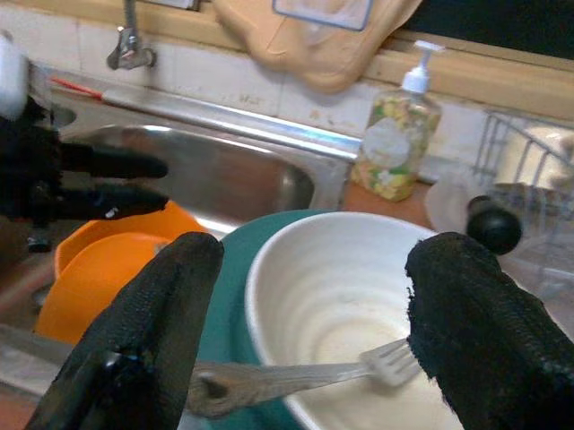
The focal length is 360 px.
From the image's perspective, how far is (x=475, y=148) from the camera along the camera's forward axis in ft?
1.70

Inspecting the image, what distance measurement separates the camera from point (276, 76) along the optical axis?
560mm

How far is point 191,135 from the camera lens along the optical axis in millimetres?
538

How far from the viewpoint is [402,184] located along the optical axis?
1.434ft

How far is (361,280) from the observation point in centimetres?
23.4

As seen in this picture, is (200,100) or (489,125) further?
(200,100)

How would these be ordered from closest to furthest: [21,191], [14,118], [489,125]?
[14,118], [21,191], [489,125]

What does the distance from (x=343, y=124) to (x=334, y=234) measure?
37.1 centimetres

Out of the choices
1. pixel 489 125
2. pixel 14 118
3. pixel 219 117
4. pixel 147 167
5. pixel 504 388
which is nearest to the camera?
pixel 504 388

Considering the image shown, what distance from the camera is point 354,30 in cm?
46.1

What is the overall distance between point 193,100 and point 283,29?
0.19 meters

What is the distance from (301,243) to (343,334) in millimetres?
62

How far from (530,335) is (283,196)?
442 millimetres

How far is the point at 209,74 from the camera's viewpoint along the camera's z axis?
1.930 feet

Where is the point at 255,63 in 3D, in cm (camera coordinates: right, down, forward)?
(-4.9, -23.1, 56.1)

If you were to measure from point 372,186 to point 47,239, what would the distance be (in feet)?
1.14

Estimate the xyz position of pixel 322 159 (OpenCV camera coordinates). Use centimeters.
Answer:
(5.1, -7.5, 51.8)

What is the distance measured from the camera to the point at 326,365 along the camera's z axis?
18.8 centimetres

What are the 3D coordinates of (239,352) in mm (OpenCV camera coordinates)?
(-25, 76, 193)

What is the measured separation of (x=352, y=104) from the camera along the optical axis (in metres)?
0.55

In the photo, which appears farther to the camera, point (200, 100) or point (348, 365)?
point (200, 100)

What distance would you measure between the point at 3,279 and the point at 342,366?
0.42 meters

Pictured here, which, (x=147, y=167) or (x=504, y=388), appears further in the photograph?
(x=147, y=167)
